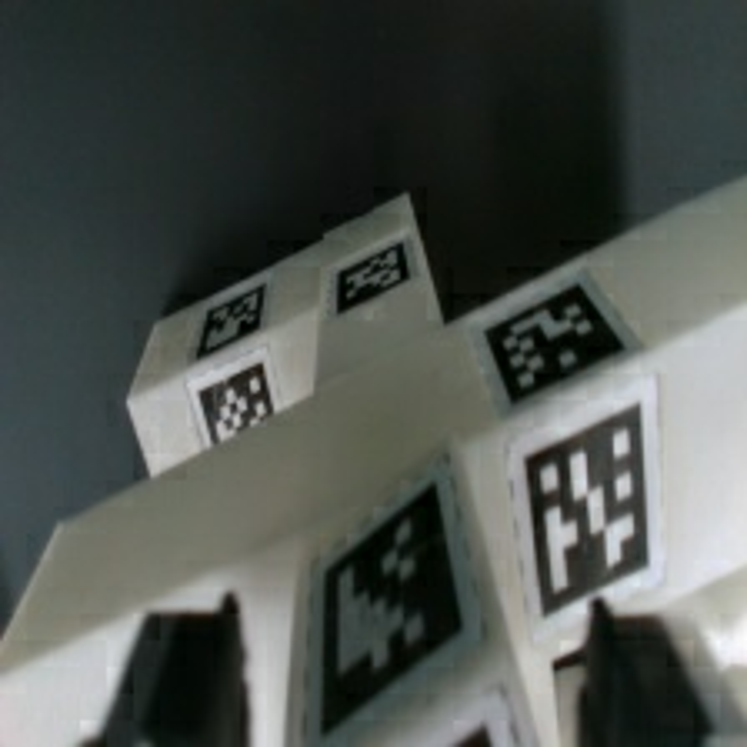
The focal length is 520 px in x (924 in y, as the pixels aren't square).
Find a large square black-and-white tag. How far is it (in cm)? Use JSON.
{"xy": [585, 485], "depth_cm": 9.1}
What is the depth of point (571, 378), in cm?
8.9
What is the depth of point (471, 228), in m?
0.182
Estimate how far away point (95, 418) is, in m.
0.187
